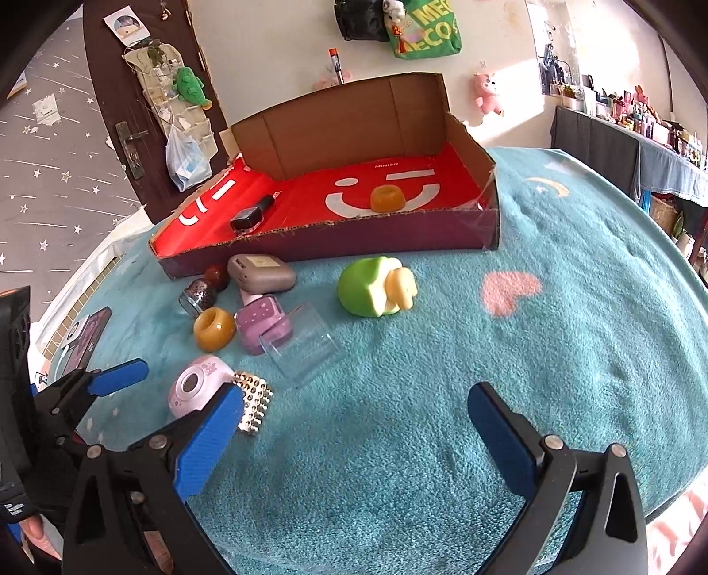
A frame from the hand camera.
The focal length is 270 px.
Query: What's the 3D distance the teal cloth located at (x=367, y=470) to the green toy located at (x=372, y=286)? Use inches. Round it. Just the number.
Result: 4
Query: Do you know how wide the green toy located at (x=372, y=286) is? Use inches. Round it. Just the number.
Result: 2
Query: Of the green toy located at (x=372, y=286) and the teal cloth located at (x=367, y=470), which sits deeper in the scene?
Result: green toy
